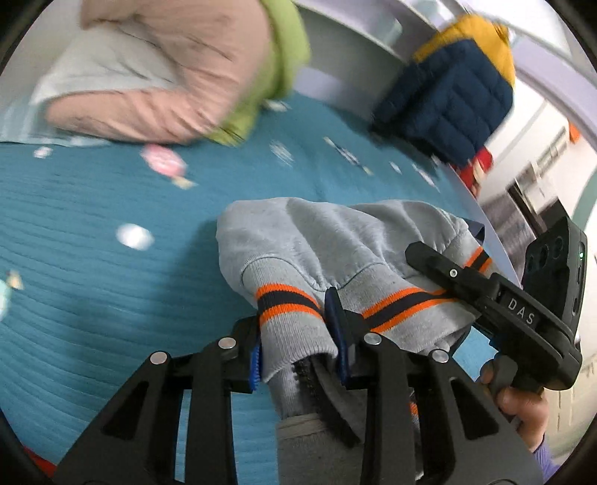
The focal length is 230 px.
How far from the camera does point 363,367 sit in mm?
65

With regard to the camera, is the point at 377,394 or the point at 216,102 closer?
the point at 377,394

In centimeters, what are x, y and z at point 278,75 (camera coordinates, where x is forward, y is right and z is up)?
(44.8, -4.8, 39.9)

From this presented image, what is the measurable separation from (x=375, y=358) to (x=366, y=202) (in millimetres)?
504

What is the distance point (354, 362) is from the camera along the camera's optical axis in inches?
2.65

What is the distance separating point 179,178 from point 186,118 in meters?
0.11

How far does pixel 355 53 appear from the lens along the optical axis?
2.380ft

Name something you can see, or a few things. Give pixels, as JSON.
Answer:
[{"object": "grey sweatshirt", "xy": [299, 243]}, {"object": "teal bedspread", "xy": [93, 261]}]

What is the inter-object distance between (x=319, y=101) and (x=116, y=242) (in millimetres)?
1004

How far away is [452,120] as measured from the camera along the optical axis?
0.70 m

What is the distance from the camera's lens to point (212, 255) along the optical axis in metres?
0.29

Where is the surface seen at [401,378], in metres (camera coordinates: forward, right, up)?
(0.054, 0.031, -0.041)

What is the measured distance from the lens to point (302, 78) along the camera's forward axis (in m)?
0.82

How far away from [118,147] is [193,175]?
0.18m

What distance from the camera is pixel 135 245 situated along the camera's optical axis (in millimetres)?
241

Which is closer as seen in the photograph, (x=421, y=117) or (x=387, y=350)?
(x=387, y=350)

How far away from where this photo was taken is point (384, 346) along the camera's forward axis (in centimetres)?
7.0

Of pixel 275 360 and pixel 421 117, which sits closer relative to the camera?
pixel 275 360
